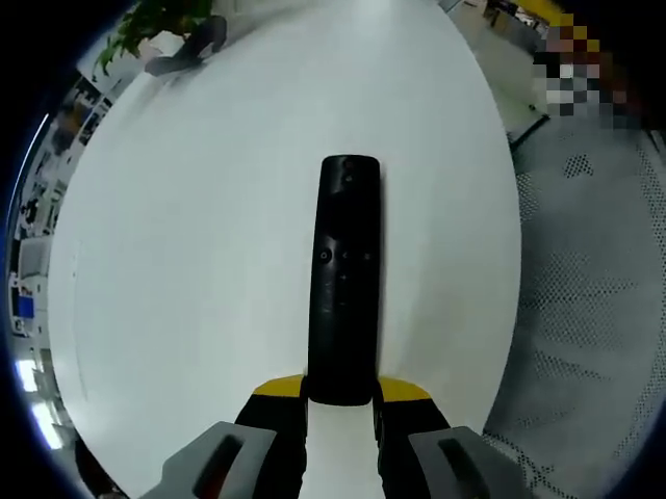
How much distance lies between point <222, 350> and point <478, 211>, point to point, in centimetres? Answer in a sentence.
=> The 3D distance between point <222, 350> and point <478, 211> comes to 20.4 cm.
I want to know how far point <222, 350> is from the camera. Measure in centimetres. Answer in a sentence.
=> The distance between the lens and point <222, 350> is 12.7 cm.
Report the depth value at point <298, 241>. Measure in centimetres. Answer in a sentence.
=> From the lens, point <298, 241> is about 13.4 cm away.
